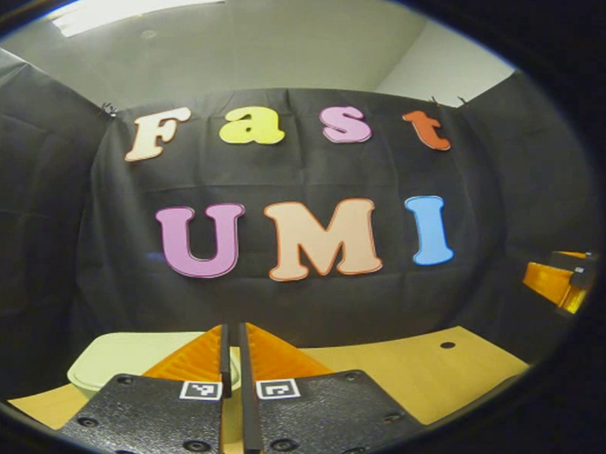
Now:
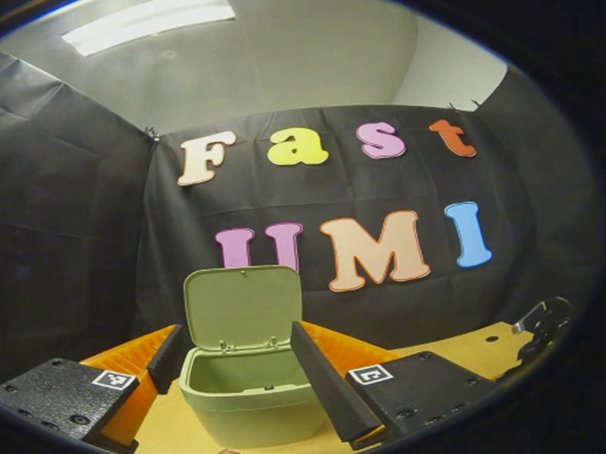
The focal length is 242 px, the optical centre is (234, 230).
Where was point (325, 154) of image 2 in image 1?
[281, 134]
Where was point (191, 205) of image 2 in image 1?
[135, 181]
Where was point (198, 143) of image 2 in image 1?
[151, 119]
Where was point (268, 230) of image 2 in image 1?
[209, 210]
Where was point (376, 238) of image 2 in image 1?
[324, 226]
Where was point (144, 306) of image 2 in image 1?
[84, 287]
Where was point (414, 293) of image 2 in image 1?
[363, 288]
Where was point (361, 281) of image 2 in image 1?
[304, 271]
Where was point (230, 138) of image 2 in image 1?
[184, 115]
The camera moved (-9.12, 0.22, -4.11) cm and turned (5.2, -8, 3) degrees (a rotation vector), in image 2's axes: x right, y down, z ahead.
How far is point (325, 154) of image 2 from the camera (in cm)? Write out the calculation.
Match in image 1: (281, 134)
Lens distortion: too large to triangulate
Depth ≈ 85.2 cm
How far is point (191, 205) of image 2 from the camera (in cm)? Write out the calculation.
Match in image 1: (135, 181)
Lens distortion: too large to triangulate
Depth ≈ 95.7 cm
